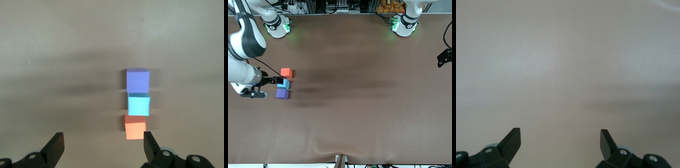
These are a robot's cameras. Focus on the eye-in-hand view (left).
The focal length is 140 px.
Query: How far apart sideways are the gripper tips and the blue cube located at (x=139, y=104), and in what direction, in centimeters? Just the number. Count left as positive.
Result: -8.8
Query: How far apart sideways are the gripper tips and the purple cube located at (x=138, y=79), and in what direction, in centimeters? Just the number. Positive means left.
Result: -8.0
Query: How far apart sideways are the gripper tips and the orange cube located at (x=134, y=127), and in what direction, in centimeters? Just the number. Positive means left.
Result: -8.1
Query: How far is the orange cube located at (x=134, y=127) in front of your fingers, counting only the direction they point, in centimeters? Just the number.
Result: 24.0
